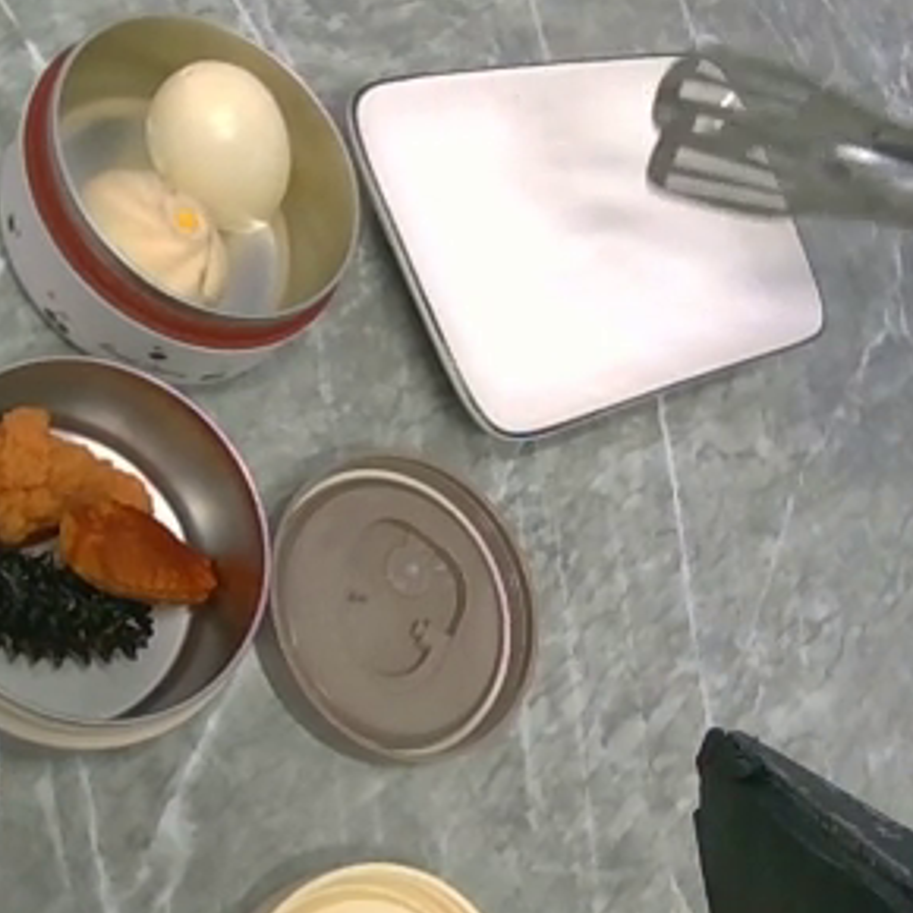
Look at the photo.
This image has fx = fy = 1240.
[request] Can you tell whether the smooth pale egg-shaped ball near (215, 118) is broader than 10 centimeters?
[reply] no
